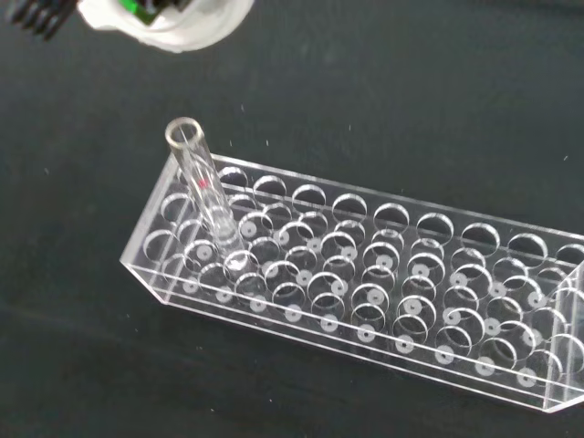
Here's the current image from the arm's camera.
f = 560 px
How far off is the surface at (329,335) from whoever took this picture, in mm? 350 mm.
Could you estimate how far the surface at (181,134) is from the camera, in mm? 255 mm.
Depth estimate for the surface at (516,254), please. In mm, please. 358 mm.
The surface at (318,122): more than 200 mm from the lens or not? Yes.
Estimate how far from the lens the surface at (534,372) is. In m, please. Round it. 0.33 m.
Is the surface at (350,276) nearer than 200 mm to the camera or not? No.
